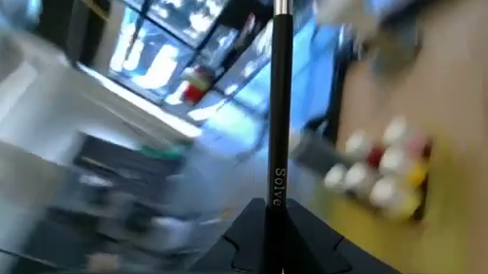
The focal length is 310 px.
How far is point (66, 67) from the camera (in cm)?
423.1
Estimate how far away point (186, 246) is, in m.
3.134
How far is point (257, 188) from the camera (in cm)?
261.0
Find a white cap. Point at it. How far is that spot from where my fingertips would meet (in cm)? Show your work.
Where the fingertips would meet: pixel (270, 212), depth ≈ 11.0 cm
White cap: pixel (335, 175), depth ≈ 39.1 cm
Forward = object depth - fingertip depth = 39.1 - 11.0 = 28.1 cm
Right of the fingertips ≈ 10.9 cm
Down from the fingertips ≈ 0.3 cm
Total distance = √(forward² + right² + down²) = √(28.1² + 10.9² + 0.3²) = 30.1 cm
